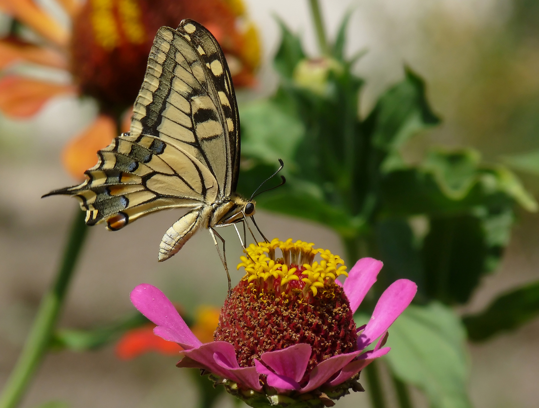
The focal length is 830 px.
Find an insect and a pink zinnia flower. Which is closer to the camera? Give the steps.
Insect: at (175, 146), depth ≈ 21.1 cm
Pink zinnia flower: at (286, 325), depth ≈ 16.1 cm
Compare the depths: 16.1 < 21.1
Answer: pink zinnia flower
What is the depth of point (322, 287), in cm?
16.5
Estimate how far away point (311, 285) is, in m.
0.164
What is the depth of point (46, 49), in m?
0.267
